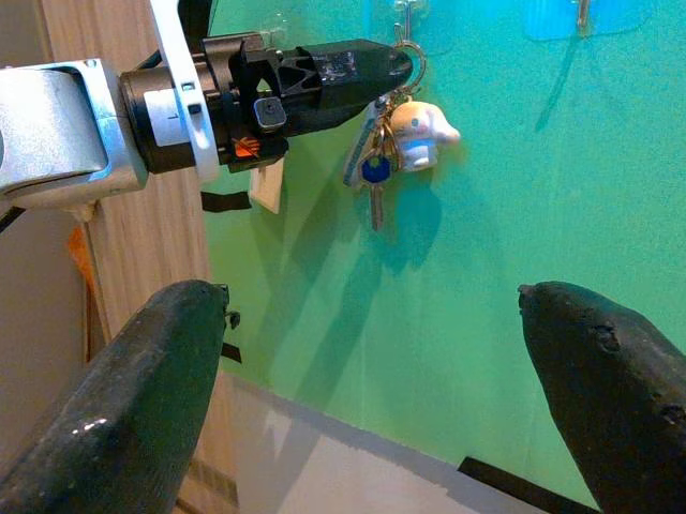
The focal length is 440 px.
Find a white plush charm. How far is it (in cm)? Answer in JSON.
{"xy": [420, 127], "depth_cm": 24.3}
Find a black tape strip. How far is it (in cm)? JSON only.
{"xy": [530, 497], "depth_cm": 28.8}
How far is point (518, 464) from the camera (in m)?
0.288
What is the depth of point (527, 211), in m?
0.243
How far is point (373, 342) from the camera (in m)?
0.327
